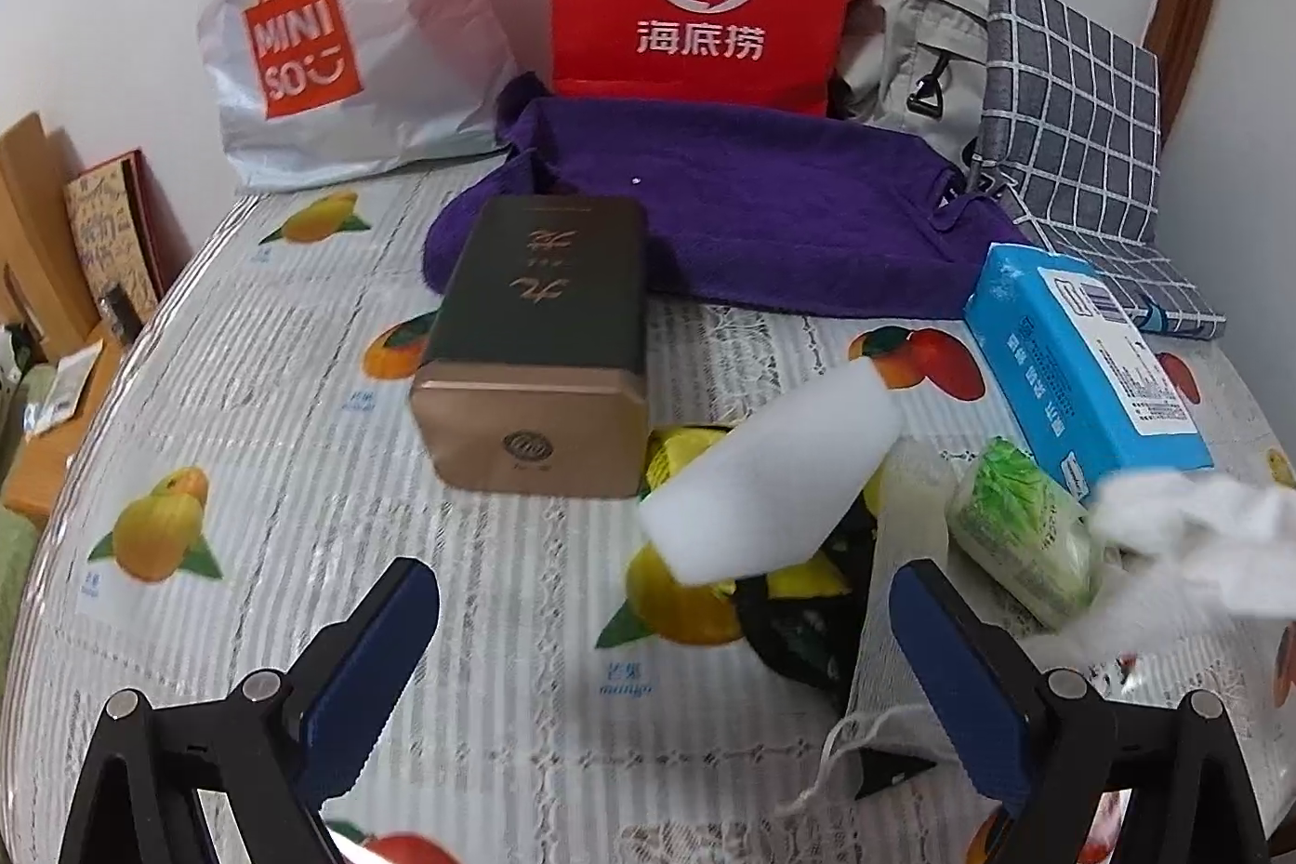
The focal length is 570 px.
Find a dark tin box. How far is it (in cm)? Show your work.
Pixel: (536, 343)
Edge pixels: (424, 347), (646, 347)
Span in the image = 646 - 424 = 222 px
Real span: about 7.6 cm
Distance from the camera = focal length * real span / span in the image = 570 * 7.6 / 222 = 19.5 cm
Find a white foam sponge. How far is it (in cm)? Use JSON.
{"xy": [768, 492], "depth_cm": 14.3}
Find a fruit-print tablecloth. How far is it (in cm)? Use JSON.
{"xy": [257, 457], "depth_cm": 21.4}
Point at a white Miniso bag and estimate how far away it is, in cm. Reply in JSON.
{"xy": [332, 8], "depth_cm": 24.4}
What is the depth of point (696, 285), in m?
0.288
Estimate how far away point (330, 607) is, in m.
0.176
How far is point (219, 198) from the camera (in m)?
0.508
